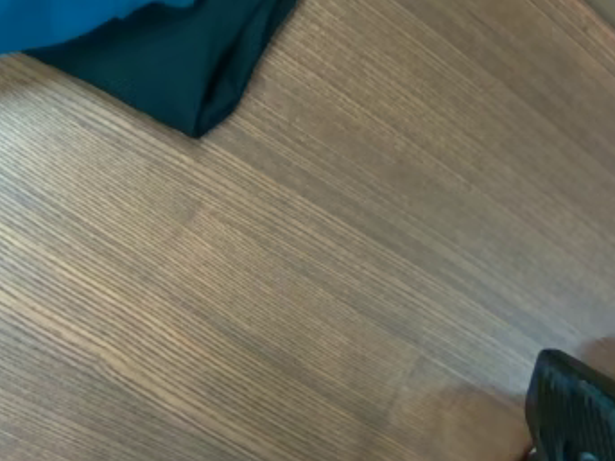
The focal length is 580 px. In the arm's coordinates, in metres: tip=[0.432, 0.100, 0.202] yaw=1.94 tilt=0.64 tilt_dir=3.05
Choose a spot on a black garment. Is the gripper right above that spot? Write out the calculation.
Black garment: at (169, 58)
Spot straight below the gripper: (115, 283)
Gap right in the image ~ 0.018 m
Gap up in the image ~ 0.108 m
Image right, in the arm's axes = (cos(yaw), sin(yaw)) = (cos(1.94), sin(1.94)) = (-0.361, 0.933)
Image up, in the arm's axes = (-sin(yaw), cos(yaw)) = (-0.933, -0.361)
Move = gap right * image right + gap up * image up = 0.018 * (-0.361, 0.933) + 0.108 * (-0.933, -0.361) = (-0.107, -0.022) m
New position = tip + move = (0.432, 0.100) + (-0.107, -0.022) = (0.325, 0.078) m
Distance to move = sqrt((-0.107)**2 + (-0.022)**2) = 0.109 m
Lined up (within 0.02 m)? 0.109 >= 0.02, so no
